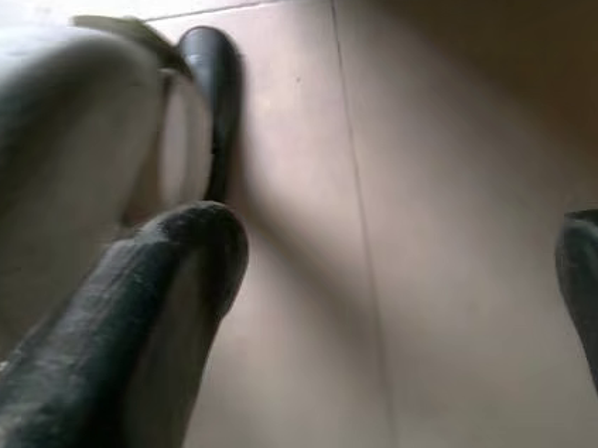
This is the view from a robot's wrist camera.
Prompt: camera to point [344, 144] distance pls
Options: 32.3 cm | 117.6 cm | 61.6 cm | 16.9 cm
Response: 61.6 cm

Prompt: From the camera, how far is point [327, 7]?
Options: 58.7 cm | 31.9 cm
Response: 58.7 cm

Prompt: Tell me the distance from the viewpoint to point [361, 55].
Options: 220.8 cm | 115.2 cm | 60.1 cm
Response: 60.1 cm

Prompt: Compare point [187, 216] with point [338, 263]: which one is closer to the camera?
Options: point [338, 263] | point [187, 216]
Response: point [187, 216]

Prompt: 90 cm — is point [383, 226] closer than that to the camera?
Options: No | Yes
Response: Yes

Prompt: camera to point [342, 221] distance pls
Options: 24.8 cm | 63.9 cm | 102.4 cm | 39.8 cm
Response: 63.9 cm

Prompt: How far is it from point [344, 144] over to point [383, 226]?
Options: 10.3 cm | 5.1 cm
Response: 10.3 cm

